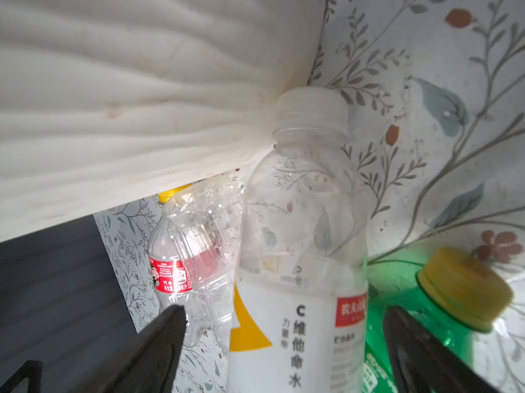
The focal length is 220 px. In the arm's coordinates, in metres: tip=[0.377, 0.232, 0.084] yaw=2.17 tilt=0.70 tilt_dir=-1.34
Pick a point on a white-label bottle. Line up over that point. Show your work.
White-label bottle: pixel (299, 289)
Where the gripper would land: (282, 317)
Error right in the image ~ 0.009 m
Error up in the image ~ 0.016 m
Image right, in the arm's axes = (cos(yaw), sin(yaw)) = (cos(2.17), sin(2.17)) = (-0.564, 0.826)
Image up, in the arm's axes = (-sin(yaw), cos(yaw)) = (-0.826, -0.564)
Move = error right * image right + error up * image up = 0.009 * (-0.564, 0.826) + 0.016 * (-0.826, -0.564) = (-0.018, -0.002) m
Target = tip + move = (0.377, 0.232) + (-0.018, -0.002) = (0.359, 0.230) m
Length of the move = sqrt((-0.018)**2 + (-0.002)**2) = 0.018 m
Lined up before the move (within 0.02 m)? 0.018 < 0.02, so yes
